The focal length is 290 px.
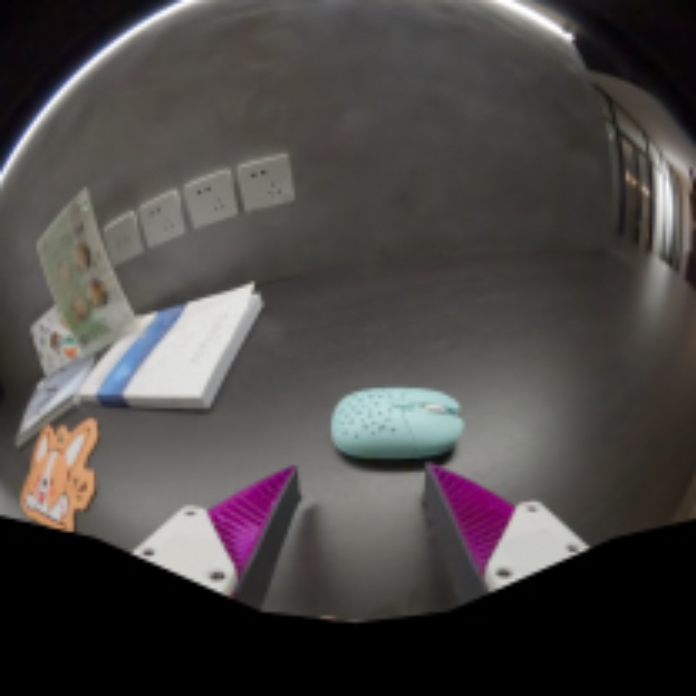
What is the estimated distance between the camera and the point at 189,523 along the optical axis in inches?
3.16

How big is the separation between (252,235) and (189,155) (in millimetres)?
206

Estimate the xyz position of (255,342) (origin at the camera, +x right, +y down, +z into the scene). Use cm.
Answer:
(-12.1, -0.7, 37.4)

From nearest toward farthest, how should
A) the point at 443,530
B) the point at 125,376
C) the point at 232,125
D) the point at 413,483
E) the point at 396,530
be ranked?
1. the point at 443,530
2. the point at 396,530
3. the point at 413,483
4. the point at 125,376
5. the point at 232,125

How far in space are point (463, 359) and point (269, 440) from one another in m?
0.210

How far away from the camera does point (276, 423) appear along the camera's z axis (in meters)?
0.259

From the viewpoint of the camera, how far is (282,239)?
489 mm

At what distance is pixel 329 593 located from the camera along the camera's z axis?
0.133 m

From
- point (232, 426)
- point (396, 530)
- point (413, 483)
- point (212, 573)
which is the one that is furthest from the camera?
point (232, 426)

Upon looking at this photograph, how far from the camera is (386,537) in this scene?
163 millimetres

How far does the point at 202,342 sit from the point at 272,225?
0.812 feet

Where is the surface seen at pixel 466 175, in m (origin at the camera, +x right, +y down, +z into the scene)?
(0.228, -0.338, 0.463)

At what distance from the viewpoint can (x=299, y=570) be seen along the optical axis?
0.487 ft

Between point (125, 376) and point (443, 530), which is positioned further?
point (125, 376)

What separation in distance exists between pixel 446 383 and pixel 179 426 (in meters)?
0.281

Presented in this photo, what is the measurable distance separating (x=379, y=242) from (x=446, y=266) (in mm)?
131

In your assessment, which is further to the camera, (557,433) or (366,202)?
(366,202)

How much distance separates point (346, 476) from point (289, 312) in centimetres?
28.0

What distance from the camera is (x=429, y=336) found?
33.5 centimetres

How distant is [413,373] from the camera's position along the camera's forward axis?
0.950 feet

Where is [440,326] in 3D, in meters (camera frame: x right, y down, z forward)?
(0.113, -0.027, 0.348)

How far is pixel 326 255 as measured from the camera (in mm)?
522

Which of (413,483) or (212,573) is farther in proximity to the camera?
(413,483)
